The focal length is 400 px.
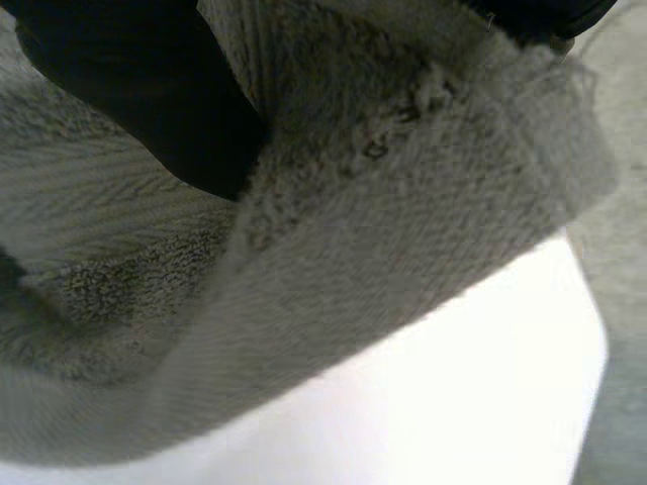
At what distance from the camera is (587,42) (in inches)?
20.19

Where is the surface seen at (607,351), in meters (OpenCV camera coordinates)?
(0.442, 0.173, 0.607)

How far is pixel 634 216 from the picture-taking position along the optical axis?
1.770 ft

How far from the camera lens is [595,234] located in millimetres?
576

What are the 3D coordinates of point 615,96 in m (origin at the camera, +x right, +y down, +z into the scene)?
(0.383, -0.186, 0.512)

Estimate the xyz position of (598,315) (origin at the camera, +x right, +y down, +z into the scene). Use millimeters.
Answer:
(427, 117, 603)

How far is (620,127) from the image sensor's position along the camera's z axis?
1.703 feet

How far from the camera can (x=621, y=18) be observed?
48.6 cm

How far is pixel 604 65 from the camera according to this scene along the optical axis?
1.672 ft

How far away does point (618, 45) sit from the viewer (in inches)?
19.50

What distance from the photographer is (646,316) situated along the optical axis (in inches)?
22.34

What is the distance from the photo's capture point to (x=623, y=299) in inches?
22.76
